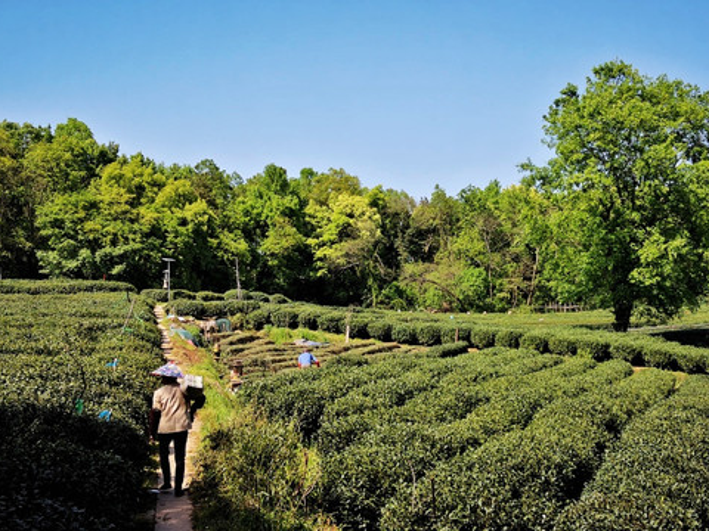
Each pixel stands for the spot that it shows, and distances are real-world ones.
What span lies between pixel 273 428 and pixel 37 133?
178 ft

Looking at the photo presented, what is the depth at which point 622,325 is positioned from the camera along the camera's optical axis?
2510 cm

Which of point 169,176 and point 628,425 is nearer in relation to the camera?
point 628,425

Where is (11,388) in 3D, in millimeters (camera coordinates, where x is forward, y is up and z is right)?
(8434, -2182, -6072)

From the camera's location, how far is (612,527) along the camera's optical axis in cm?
596

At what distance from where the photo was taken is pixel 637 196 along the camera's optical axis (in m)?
23.9

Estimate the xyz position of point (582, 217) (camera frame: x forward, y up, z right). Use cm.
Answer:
(2412, 225, 1064)

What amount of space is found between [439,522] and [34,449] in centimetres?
494

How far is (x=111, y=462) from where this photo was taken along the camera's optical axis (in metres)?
5.94

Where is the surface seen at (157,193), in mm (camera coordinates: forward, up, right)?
(43383, 6379, -17613)

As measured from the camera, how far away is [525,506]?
22.0ft

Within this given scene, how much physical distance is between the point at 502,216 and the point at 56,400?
45.6 m

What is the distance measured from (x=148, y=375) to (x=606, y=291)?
2043cm

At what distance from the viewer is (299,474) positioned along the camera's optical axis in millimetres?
7651

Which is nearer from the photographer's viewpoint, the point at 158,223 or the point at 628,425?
the point at 628,425

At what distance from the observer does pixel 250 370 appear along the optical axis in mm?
17914

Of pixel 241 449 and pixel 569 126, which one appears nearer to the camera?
pixel 241 449

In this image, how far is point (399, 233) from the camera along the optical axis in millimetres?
51373

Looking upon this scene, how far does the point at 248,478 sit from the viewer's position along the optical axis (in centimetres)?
739

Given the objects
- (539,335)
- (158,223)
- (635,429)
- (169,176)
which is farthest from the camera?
(169,176)

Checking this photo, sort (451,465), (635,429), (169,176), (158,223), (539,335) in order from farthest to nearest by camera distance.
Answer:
1. (169,176)
2. (158,223)
3. (539,335)
4. (635,429)
5. (451,465)

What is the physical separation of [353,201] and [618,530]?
1707 inches

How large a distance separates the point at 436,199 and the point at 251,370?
147ft
